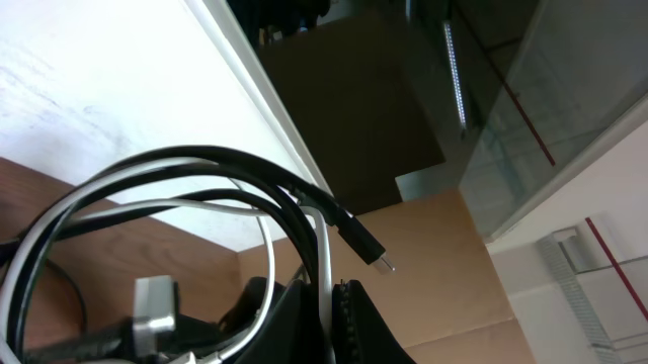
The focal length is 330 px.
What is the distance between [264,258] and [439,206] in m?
0.599

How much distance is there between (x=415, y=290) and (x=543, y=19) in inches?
46.44

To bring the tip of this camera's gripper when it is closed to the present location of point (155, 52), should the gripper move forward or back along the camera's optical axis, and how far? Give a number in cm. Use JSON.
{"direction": "forward", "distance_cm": 27.6}

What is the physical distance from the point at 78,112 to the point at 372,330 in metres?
0.498

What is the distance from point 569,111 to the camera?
4.113 ft

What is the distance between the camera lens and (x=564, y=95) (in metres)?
1.260

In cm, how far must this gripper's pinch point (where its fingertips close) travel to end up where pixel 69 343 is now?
25.8

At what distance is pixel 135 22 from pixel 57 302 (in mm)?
413

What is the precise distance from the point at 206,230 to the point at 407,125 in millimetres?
738

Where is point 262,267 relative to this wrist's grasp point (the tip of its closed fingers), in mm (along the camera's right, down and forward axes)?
(-212, 251, 1004)

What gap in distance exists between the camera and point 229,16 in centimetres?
38.0

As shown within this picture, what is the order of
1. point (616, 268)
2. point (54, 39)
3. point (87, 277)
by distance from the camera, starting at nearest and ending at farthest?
point (54, 39) < point (87, 277) < point (616, 268)

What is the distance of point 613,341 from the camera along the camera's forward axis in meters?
2.157

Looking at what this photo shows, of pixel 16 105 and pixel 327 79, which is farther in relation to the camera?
pixel 327 79

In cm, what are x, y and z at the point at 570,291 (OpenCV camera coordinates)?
(178.0, 79.9, 237.6)

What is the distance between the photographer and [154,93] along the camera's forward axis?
424 millimetres

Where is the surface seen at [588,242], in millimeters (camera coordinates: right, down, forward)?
(1926, 440, 2392)

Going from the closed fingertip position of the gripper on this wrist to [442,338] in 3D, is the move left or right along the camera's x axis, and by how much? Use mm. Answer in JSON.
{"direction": "right", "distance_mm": 321}

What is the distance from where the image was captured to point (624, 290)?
224.5 cm

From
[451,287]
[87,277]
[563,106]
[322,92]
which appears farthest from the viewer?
[563,106]

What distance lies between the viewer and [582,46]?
1124 mm

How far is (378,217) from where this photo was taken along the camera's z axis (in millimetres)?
1072

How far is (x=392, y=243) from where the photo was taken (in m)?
1.030

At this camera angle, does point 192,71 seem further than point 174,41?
Yes

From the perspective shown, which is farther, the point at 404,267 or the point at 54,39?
the point at 404,267

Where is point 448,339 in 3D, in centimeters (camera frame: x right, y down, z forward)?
(33.2, 43.0, 89.5)

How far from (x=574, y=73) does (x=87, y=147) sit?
4.856 feet
